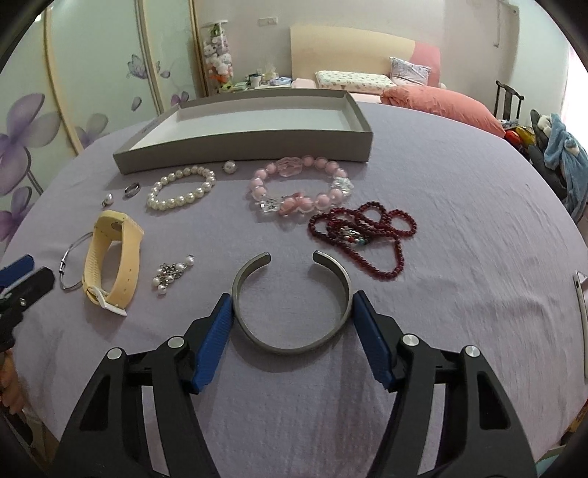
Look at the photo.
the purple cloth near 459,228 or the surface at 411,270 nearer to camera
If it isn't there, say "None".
the surface at 411,270
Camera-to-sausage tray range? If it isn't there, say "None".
None
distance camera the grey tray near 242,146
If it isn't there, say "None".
about 216 mm
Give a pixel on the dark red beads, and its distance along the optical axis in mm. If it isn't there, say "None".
363,231, 156 mm
